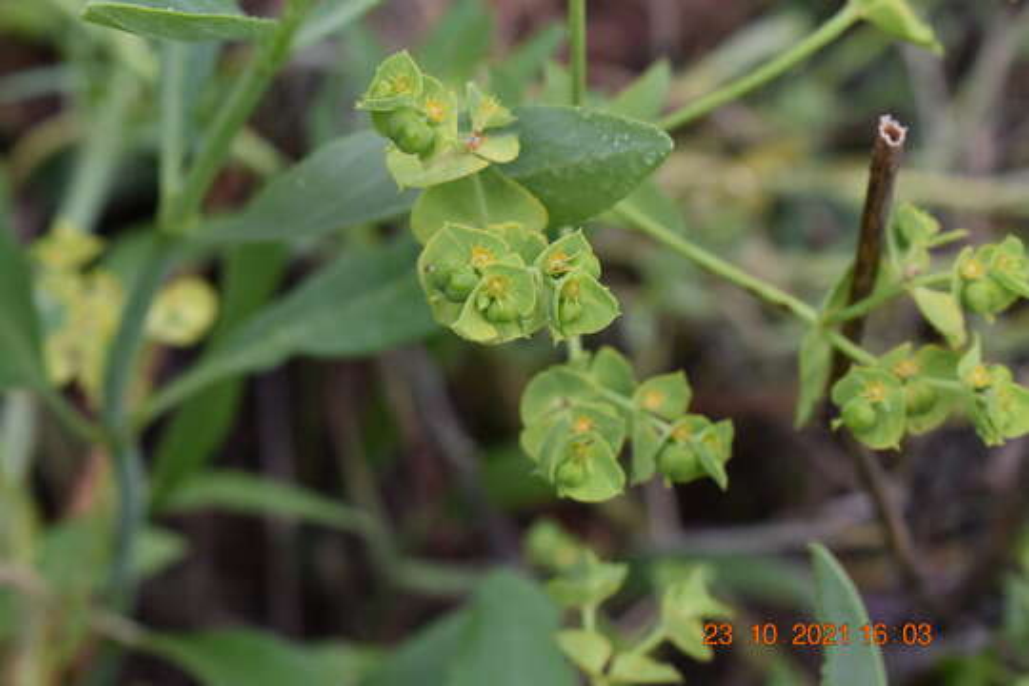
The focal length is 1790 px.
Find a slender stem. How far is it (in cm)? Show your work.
Location: (873, 225)
Opposite edges: (831, 383), (894, 121)
Apparent size = √((894 − 831)² + (383 − 121)²) = 269 px
Actual size ≈ 1.8 cm
Distance from the camera = focal length × actual size / apparent size = 1790 × 1.8 / 269 = 12.0 cm
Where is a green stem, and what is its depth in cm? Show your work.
Location: (740, 279)
Opposite edges: (618, 206), (875, 359)
Apparent size = √((875 − 618)² + (359 − 206)²) = 299 px
Actual size ≈ 2.0 cm
Distance from the camera = focal length × actual size / apparent size = 1790 × 2.0 / 299 = 12.0 cm
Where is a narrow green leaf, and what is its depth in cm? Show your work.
Location: (321, 319)
Opposite edges: (149, 406), (416, 281)
Apparent size = √((416 − 149)² + (406 − 281)²) = 295 px
Actual size ≈ 2.5 cm
Distance from the camera = focal length × actual size / apparent size = 1790 × 2.5 / 295 = 15.2 cm
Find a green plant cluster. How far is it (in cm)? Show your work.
Location: (530, 294)
Opposite edges: (382, 65), (667, 481)
Apparent size = √((667 − 382)² + (481 − 65)²) = 504 px
Actual size ≈ 3.1 cm
Distance from the camera = focal length × actual size / apparent size = 1790 × 3.1 / 504 = 11.0 cm
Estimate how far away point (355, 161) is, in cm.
12.0
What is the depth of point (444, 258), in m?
0.109
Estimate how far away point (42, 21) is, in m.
0.219
